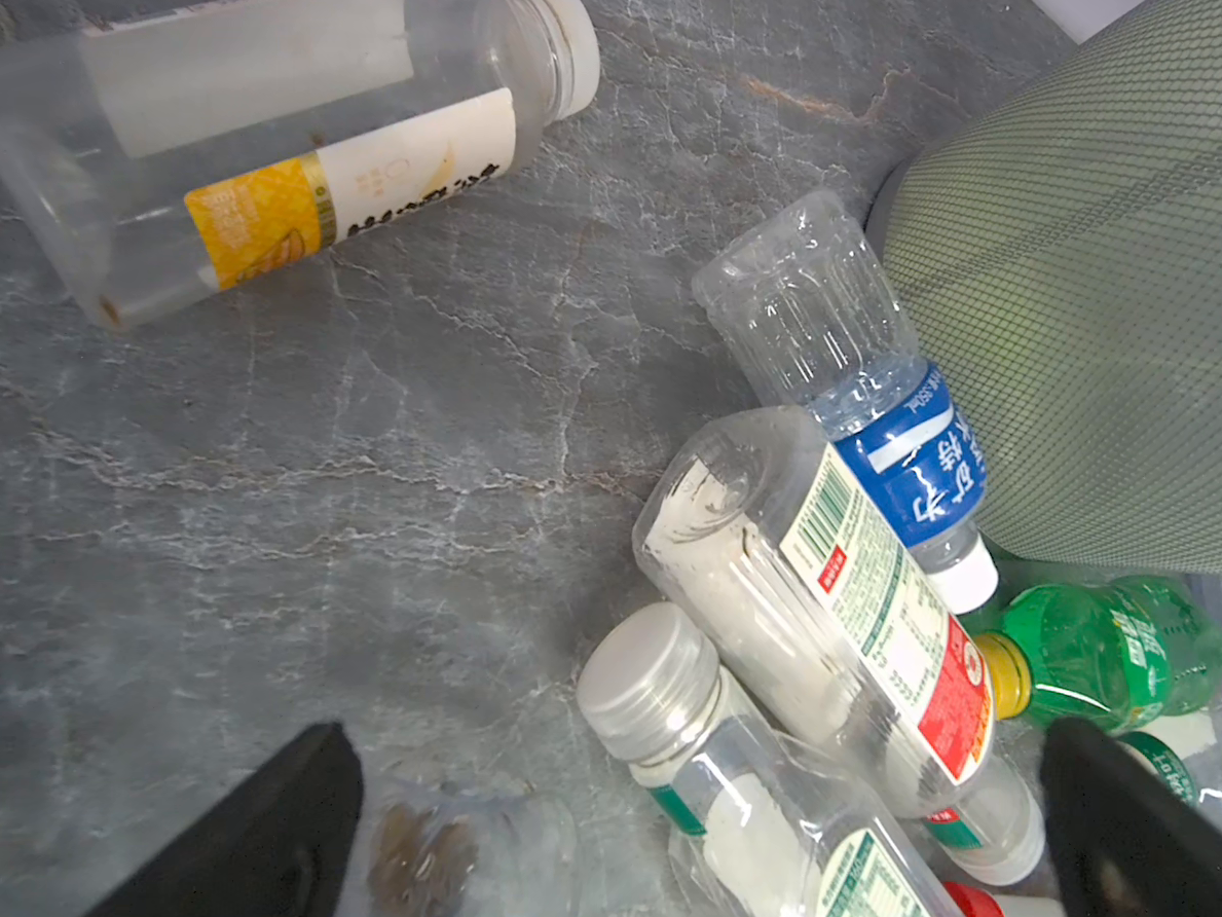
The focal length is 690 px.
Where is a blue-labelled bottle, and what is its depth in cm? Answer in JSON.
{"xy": [799, 300], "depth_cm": 23.6}
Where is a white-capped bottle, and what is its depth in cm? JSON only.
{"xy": [806, 883], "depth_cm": 19.1}
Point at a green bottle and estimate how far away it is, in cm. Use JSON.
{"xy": [1114, 652], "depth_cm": 29.3}
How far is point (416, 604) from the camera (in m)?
0.205
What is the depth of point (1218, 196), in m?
0.203
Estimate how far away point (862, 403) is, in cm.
24.3
